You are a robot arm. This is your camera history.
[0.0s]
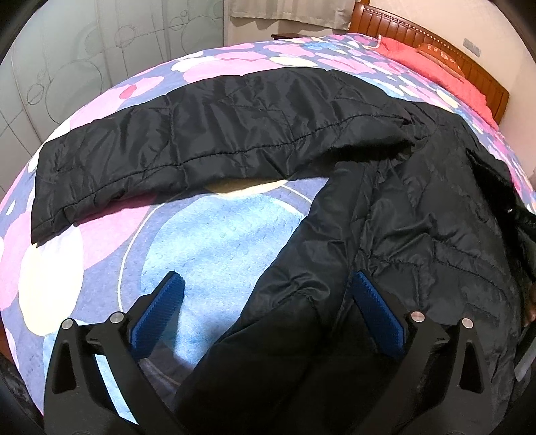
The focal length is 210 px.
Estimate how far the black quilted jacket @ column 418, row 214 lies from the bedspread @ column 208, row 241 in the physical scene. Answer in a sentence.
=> distance from the bedspread @ column 208, row 241 to the black quilted jacket @ column 418, row 214 is roughly 13.9 centimeters
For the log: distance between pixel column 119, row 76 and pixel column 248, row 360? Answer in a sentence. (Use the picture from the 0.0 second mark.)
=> The distance of pixel column 119, row 76 from pixel column 248, row 360 is about 196.4 centimeters.
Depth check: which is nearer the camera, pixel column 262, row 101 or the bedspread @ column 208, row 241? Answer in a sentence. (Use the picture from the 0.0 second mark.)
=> For pixel column 262, row 101 versus the bedspread @ column 208, row 241, closer to the camera is the bedspread @ column 208, row 241.
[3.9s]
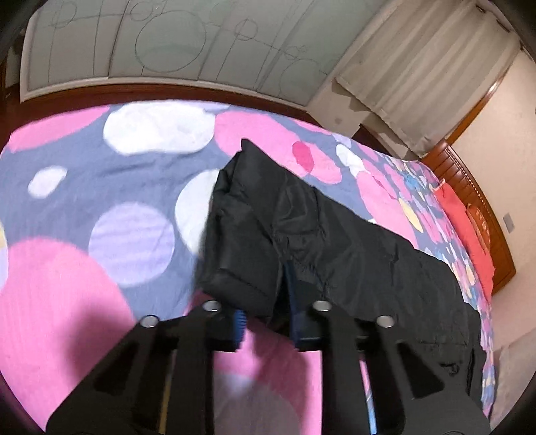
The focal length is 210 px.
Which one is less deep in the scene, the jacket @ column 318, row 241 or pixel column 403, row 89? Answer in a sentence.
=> Of the jacket @ column 318, row 241 and pixel column 403, row 89, nearest the camera position is the jacket @ column 318, row 241.
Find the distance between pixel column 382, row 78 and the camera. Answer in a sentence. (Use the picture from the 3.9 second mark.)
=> The image puts pixel column 382, row 78 at a depth of 139.1 centimeters.
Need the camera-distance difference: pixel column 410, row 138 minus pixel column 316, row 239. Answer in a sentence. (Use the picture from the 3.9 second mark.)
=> Along the optical axis, pixel column 410, row 138 lies beyond pixel column 316, row 239 by 124.9 centimeters.
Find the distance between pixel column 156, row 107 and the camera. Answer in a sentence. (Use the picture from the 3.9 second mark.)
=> Looking through the camera, pixel column 156, row 107 is about 17.7 centimeters away.
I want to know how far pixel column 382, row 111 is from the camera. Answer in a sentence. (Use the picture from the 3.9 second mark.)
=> The distance from the camera to pixel column 382, row 111 is 148.3 centimeters.
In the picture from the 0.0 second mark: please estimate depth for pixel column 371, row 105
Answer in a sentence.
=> The z-distance from the camera to pixel column 371, row 105 is 15.3 centimeters.
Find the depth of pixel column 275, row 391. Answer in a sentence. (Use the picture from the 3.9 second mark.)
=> In camera coordinates, pixel column 275, row 391 has a depth of 8.8 centimeters.
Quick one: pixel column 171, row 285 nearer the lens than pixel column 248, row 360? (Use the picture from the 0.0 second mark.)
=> no
